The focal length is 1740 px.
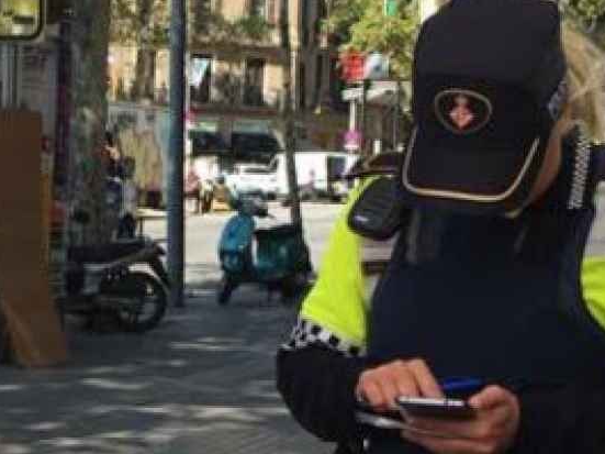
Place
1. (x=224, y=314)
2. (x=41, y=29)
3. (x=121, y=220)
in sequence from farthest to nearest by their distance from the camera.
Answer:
(x=121, y=220)
(x=224, y=314)
(x=41, y=29)

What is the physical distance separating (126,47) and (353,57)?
16.2 m

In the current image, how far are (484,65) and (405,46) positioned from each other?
135ft

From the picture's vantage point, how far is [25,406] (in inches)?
439

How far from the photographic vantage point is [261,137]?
51119 millimetres

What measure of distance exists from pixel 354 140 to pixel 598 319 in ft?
187

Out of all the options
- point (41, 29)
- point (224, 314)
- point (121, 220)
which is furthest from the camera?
point (121, 220)

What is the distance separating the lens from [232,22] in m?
72.8

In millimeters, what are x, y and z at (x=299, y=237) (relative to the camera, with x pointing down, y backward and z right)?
(125, -19746, -33)

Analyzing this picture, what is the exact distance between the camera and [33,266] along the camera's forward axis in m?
13.3

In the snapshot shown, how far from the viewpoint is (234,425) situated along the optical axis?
10.8 m

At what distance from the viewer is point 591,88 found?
2.83 meters

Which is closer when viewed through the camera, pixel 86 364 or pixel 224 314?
pixel 86 364

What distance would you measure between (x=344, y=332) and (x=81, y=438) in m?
7.36

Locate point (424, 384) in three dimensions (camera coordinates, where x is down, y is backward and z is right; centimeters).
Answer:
(23, -254, 18)

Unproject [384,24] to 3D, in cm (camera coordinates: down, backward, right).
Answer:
(-553, -4766, 226)

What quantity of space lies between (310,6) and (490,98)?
7776 centimetres

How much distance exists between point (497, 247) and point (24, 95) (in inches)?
473

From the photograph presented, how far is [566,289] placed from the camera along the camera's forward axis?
8.62 ft

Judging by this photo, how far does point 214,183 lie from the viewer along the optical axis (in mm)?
44726

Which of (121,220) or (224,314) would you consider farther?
(121,220)

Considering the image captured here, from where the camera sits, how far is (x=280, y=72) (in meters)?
78.0
